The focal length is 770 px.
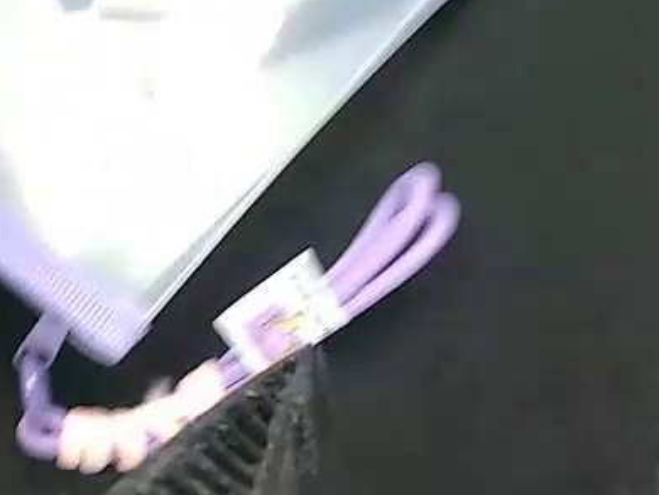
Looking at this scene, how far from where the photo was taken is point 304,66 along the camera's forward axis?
0.792ft

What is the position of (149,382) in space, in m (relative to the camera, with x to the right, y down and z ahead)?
(-0.049, 0.037, 0.216)

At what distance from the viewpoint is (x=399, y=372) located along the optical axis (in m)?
0.23

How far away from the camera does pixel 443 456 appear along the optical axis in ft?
0.76

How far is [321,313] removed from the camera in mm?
221

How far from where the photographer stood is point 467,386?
0.24 metres

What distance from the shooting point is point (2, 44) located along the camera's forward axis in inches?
8.77

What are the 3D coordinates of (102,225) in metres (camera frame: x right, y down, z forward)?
(-0.062, -0.006, 0.219)

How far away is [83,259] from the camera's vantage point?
0.22m

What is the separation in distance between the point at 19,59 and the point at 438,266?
0.14 m

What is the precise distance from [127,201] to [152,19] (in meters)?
0.06

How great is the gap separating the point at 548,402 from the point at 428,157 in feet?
0.29

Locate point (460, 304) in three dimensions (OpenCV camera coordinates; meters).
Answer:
(0.042, 0.018, 0.243)

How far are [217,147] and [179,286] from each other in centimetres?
4.2

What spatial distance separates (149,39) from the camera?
233 millimetres

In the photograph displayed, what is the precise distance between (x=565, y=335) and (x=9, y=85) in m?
0.18

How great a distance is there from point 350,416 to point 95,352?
0.243 ft

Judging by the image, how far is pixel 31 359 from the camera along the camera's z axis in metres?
0.21
